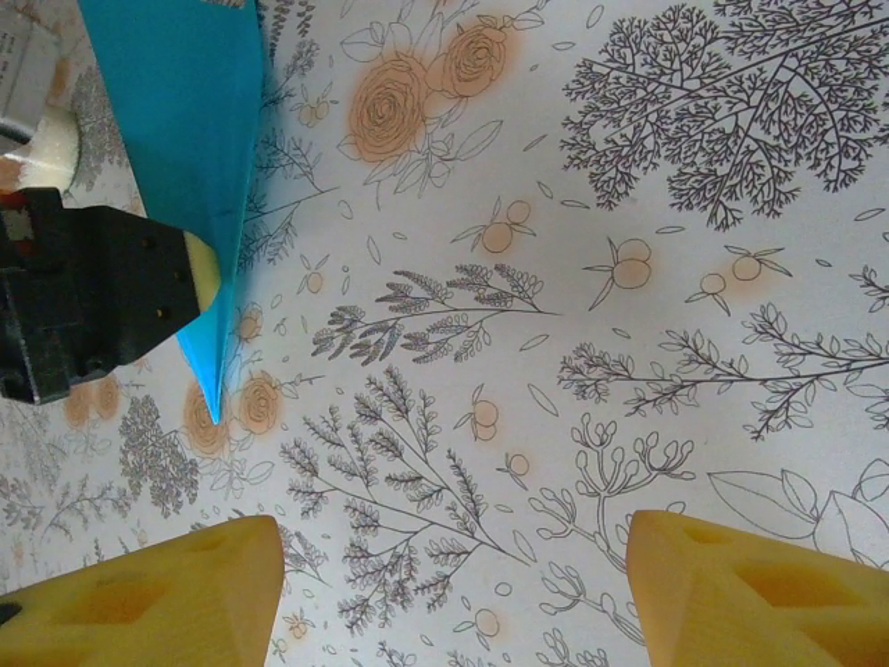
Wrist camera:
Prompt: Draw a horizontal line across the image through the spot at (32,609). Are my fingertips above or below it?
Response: Above

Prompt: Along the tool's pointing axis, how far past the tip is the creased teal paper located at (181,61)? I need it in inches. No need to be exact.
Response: Approximately 8 inches

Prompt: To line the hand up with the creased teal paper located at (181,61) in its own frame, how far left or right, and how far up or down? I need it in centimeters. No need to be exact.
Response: Left: 12 centimeters, then up: 8 centimeters

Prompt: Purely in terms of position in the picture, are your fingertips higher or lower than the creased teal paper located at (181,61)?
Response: Lower

